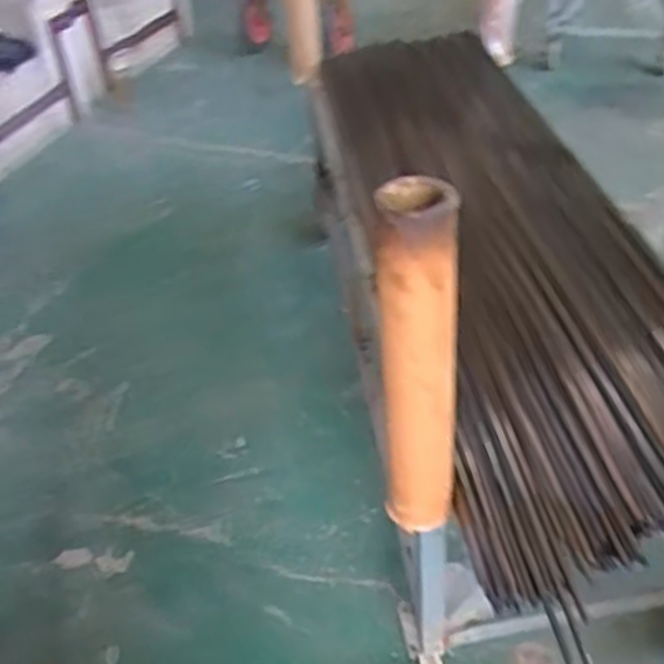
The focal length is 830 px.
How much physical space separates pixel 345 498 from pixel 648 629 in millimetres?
693

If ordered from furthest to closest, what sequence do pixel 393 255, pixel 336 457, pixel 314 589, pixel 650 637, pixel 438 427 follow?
1. pixel 336 457
2. pixel 314 589
3. pixel 650 637
4. pixel 438 427
5. pixel 393 255

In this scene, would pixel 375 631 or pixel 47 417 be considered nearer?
pixel 375 631

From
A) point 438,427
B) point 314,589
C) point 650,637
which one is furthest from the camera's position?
point 314,589

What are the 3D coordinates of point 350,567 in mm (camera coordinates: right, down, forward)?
(41, 498, 1749)

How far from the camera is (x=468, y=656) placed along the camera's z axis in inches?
61.66

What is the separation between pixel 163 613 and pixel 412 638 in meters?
0.560

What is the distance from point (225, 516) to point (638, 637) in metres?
0.909

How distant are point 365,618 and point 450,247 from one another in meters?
1.007

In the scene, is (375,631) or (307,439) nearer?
(375,631)

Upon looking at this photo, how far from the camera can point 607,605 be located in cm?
140.3

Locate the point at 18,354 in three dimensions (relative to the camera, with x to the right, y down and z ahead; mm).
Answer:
(-811, 60, 2261)

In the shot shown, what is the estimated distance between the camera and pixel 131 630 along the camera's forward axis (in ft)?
5.553

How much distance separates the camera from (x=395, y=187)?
90.8cm

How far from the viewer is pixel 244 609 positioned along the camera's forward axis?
5.619 ft

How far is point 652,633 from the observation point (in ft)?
5.016

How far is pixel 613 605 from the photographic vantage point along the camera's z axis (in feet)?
4.611

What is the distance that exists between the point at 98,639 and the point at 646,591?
1052 millimetres

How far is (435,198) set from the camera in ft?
2.932

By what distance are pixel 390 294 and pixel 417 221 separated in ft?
0.312

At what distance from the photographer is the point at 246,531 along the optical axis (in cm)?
184.1

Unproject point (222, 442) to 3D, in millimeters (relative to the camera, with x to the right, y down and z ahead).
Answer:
(-264, 272, 2075)

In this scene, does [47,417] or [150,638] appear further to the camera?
[47,417]
